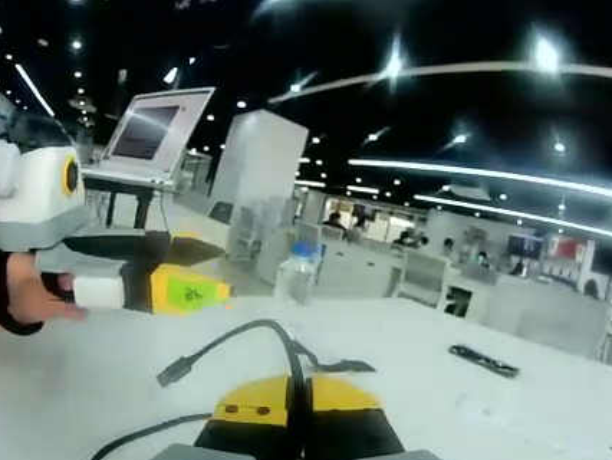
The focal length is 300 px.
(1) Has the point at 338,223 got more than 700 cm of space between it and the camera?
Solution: No.
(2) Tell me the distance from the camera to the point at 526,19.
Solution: 148.3 cm.
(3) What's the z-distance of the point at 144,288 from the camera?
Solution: 16.2 cm.
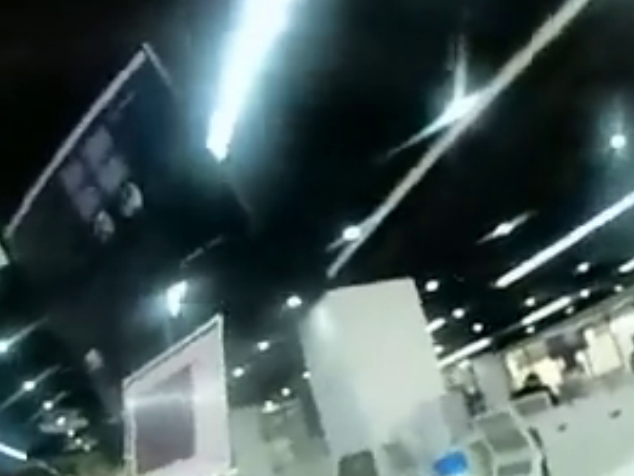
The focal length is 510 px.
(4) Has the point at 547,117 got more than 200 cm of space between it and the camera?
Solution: Yes.
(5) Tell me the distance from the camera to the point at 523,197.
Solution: 469.9 cm.
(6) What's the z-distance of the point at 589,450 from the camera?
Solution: 229.5 cm.
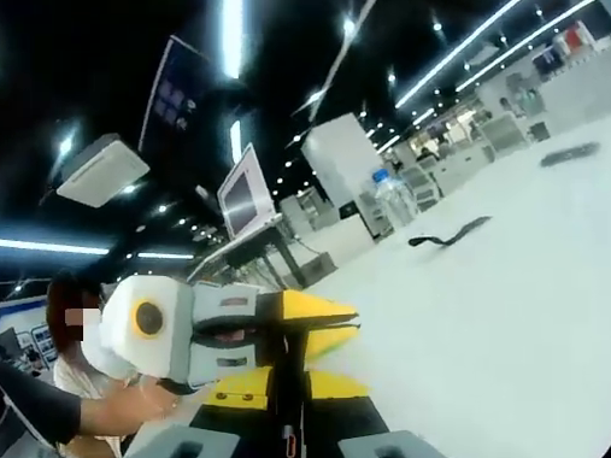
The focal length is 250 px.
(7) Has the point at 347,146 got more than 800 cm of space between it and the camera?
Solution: No.
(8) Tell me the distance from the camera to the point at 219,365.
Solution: 13.5 cm.
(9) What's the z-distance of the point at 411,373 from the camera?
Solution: 19.9 cm.
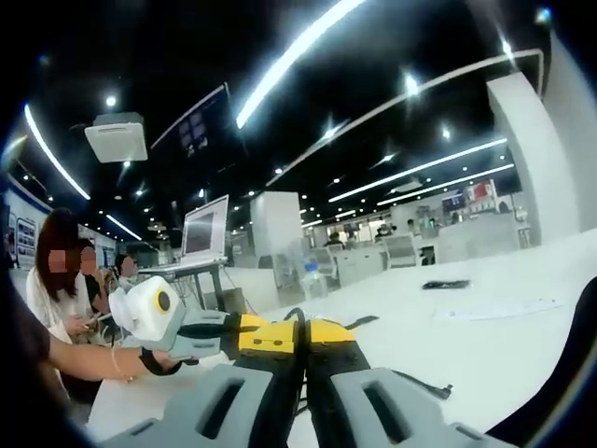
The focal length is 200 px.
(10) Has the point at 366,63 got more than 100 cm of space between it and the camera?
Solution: Yes.
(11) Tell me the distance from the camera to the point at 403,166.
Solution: 439.4 cm.
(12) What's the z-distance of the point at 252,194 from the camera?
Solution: 511.1 cm.
